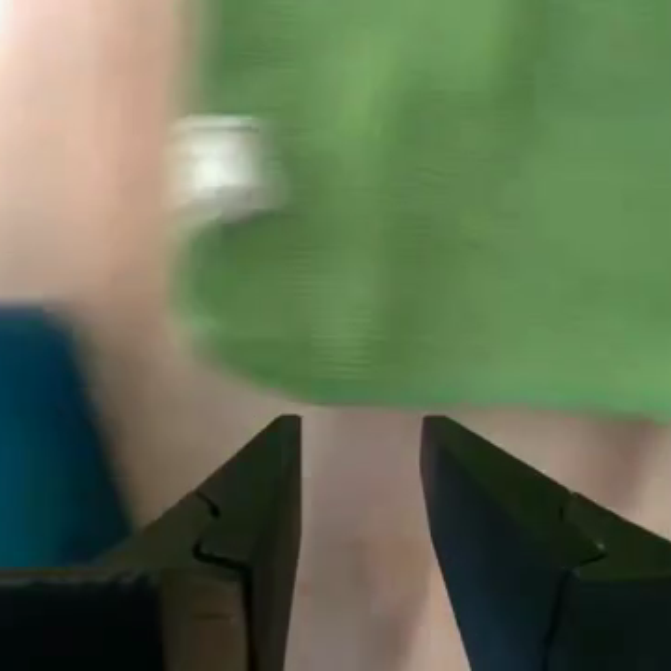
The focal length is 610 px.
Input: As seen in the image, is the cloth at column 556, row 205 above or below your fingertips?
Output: above
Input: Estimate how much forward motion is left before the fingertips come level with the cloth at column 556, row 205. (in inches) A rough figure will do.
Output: 2 inches
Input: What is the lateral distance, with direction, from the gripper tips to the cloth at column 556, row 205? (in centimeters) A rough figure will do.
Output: 5 centimeters right
